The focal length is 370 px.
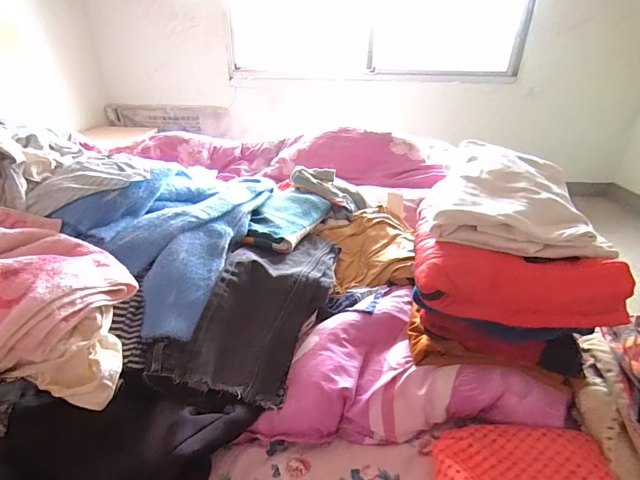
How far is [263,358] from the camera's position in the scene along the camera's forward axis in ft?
1.839

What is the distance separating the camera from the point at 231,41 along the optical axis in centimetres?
243.1

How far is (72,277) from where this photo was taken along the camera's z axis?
0.455 m

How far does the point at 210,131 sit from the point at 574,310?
2663 millimetres

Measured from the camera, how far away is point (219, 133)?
2.723 m

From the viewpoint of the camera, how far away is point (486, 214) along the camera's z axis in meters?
0.452

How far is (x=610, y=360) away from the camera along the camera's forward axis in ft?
1.692

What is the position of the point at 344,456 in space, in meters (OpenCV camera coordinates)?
(0.033, 0.293, 0.499)

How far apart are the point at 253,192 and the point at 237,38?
2.043 meters

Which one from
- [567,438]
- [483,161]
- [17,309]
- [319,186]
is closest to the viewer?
[17,309]

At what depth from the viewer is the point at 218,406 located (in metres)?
0.487

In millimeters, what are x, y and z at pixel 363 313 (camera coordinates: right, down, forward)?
(73, 123, 620)

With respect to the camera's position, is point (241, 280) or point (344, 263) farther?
point (344, 263)

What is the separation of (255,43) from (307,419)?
251.7cm

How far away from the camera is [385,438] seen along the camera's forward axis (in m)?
0.500

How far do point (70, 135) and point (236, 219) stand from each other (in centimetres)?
123.0

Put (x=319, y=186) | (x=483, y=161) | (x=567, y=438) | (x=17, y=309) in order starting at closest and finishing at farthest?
(x=17, y=309)
(x=567, y=438)
(x=483, y=161)
(x=319, y=186)

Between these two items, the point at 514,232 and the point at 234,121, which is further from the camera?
the point at 234,121

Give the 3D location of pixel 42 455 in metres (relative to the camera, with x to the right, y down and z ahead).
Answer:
(-0.306, 0.238, 0.408)

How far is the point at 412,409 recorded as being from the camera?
0.510 meters

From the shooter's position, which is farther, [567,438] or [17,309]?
[567,438]

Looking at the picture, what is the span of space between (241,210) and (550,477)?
2.054 ft

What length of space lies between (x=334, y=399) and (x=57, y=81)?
2359 millimetres
